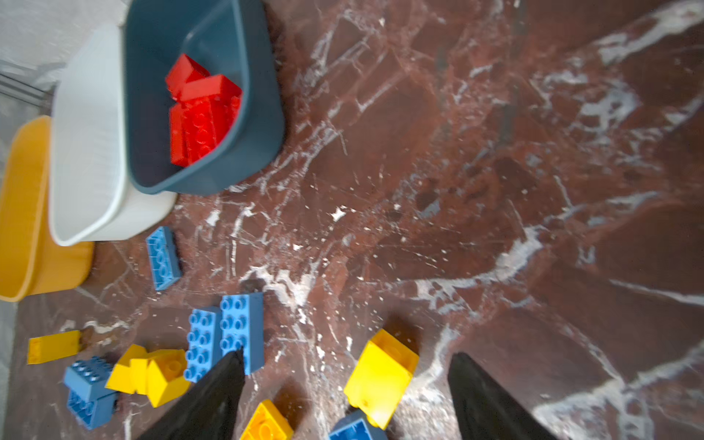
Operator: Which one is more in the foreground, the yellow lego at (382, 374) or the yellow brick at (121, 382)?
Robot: The yellow lego.
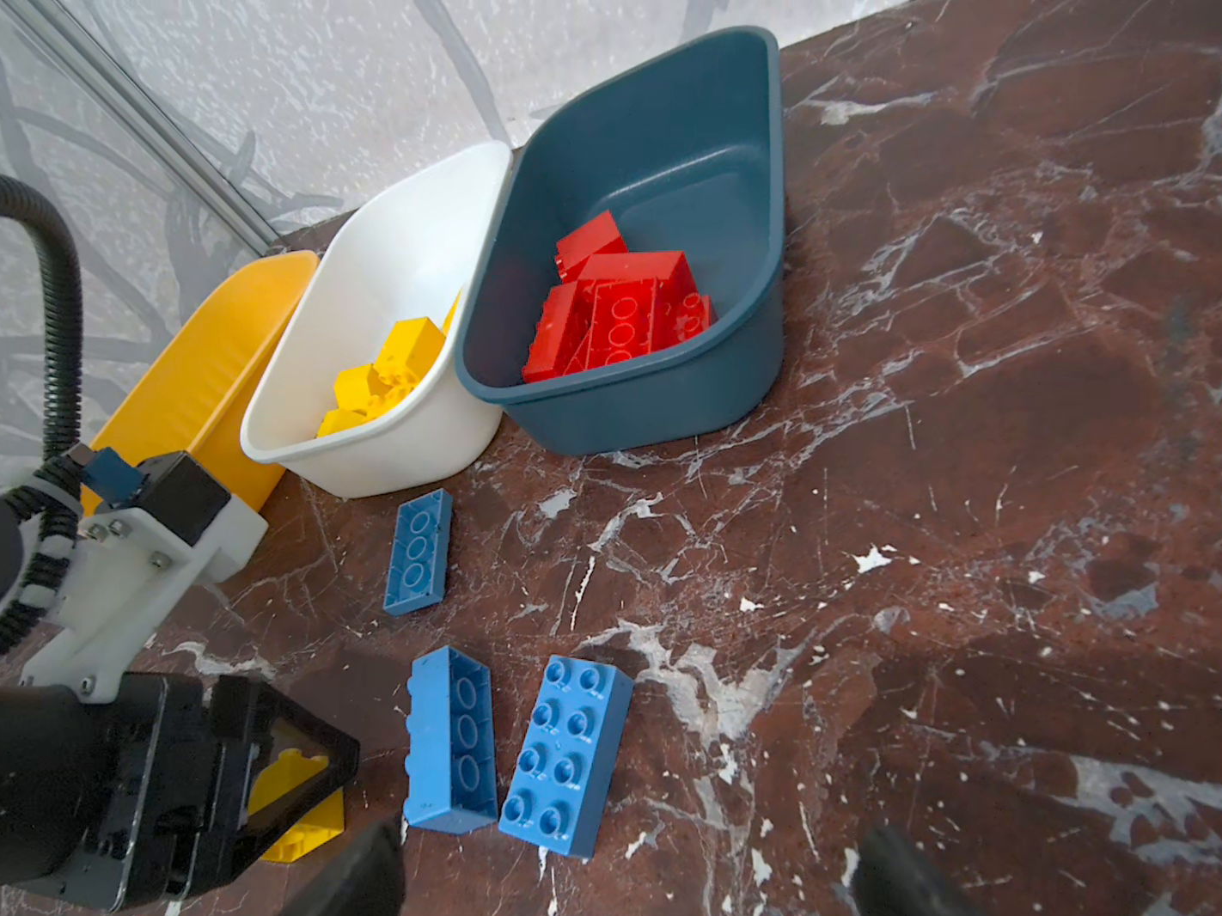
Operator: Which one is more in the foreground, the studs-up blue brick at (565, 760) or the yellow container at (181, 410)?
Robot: The studs-up blue brick.
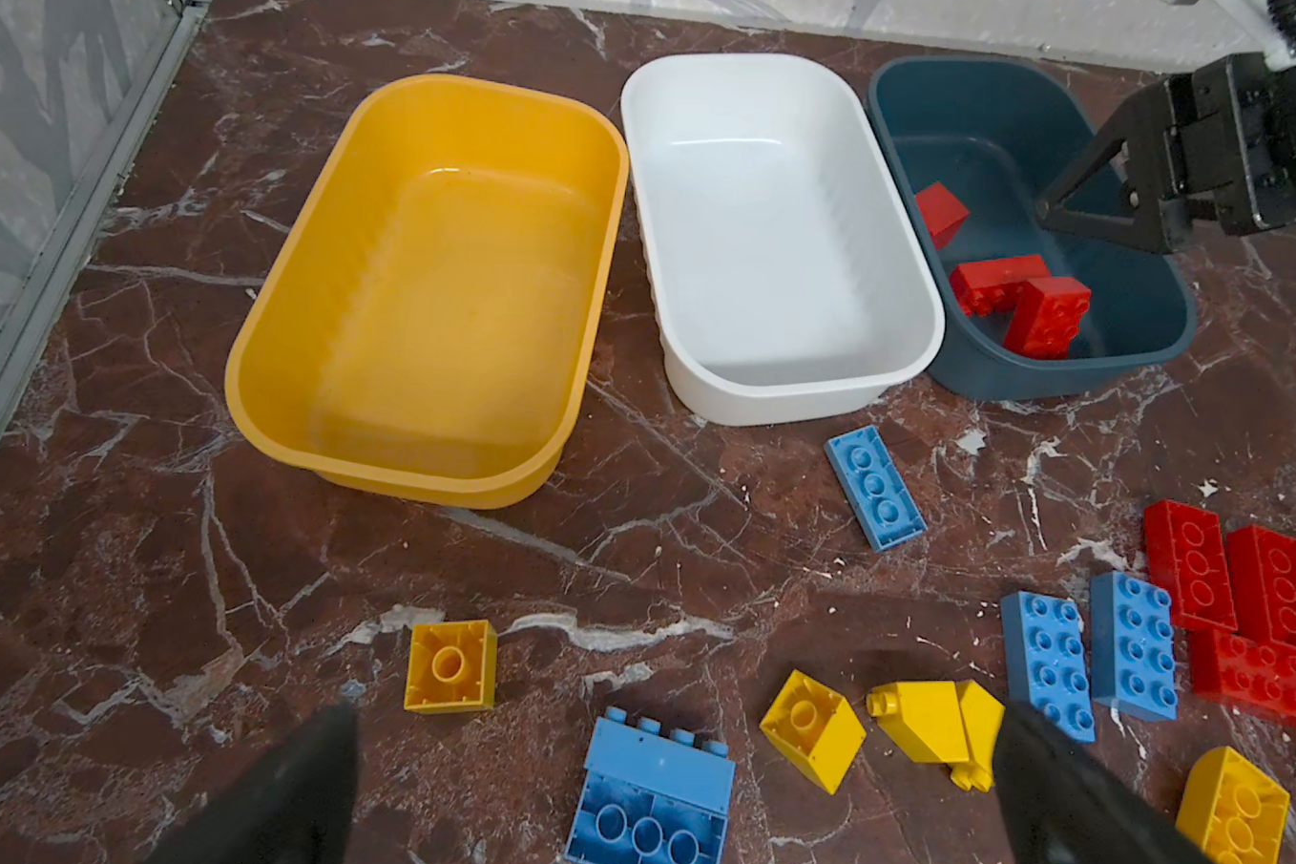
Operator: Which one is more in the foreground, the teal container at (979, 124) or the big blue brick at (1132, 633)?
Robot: The big blue brick.
